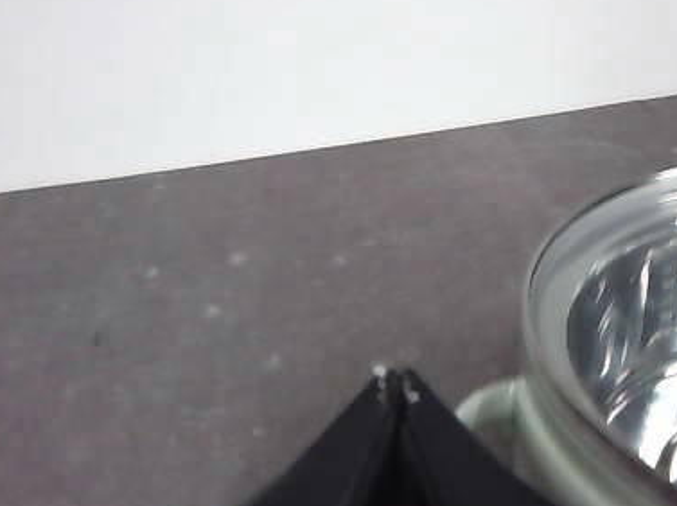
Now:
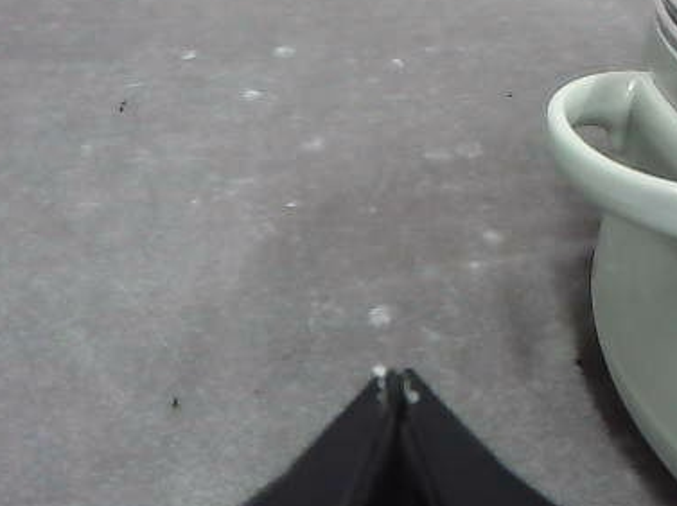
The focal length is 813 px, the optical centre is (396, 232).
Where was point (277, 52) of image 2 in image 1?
[232, 262]
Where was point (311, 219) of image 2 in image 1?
[275, 448]
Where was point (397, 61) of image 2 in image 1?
[340, 260]
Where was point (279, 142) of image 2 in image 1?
[240, 364]
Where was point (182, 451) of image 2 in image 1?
out of view
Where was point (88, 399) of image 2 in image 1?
out of view
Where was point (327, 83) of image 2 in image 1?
[279, 292]
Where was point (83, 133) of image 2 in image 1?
[63, 375]
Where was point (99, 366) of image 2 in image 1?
out of view
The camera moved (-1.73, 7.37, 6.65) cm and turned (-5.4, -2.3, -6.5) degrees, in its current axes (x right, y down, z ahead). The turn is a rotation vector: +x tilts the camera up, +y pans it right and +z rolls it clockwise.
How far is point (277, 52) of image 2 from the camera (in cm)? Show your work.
Same point in image 1: (232, 262)
Lens distortion: small
With the camera's turn undone = (232, 262) rotated by (5.4, 2.3, 6.5) degrees = (267, 169)
Parallax in y = 169 - 52 = 117 px
Pixels from centre = 169 - 232 = -63 px
Depth = (focal length * move down - pixels from centre * move ahead) / parallax = (813 * 7.37 - (-63) * 6.65) / 117 = (5991.81 - (-418.95)) / 117 = 6410.76 / 117 = 54.8 cm
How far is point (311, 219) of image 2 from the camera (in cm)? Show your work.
Same point in image 1: (275, 448)
Lens distortion: small
With the camera's turn undone = (275, 448) rotated by (5.4, 2.3, 6.5) degrees = (291, 354)
Parallax in y = 354 - 219 = 135 px
Pixels from centre = 354 - 232 = 122 px
Depth = (focal length * move down - pixels from centre * move ahead) / parallax = (813 * 7.37 - 122 * 6.65) / 135 = (5991.81 - 811.3) / 135 = 5180.51 / 135 = 38.4 cm
